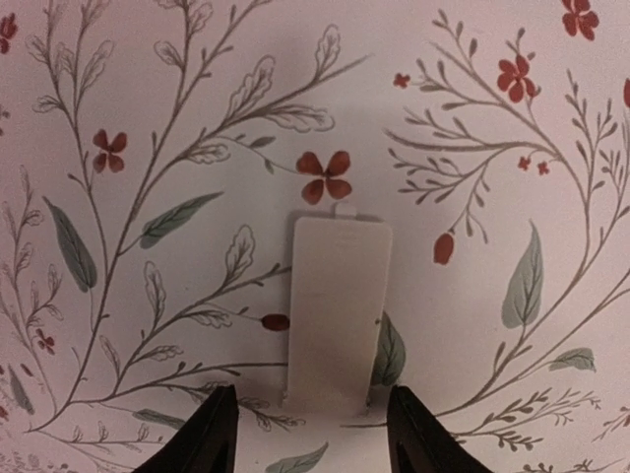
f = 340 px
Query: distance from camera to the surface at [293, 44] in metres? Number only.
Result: 0.074
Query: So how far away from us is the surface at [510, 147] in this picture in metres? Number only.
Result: 0.075
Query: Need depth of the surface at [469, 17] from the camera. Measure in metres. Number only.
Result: 0.068
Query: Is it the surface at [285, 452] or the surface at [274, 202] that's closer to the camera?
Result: surface at [274, 202]
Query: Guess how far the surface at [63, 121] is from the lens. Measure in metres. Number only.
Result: 0.082
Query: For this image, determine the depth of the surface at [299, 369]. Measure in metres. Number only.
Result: 0.093
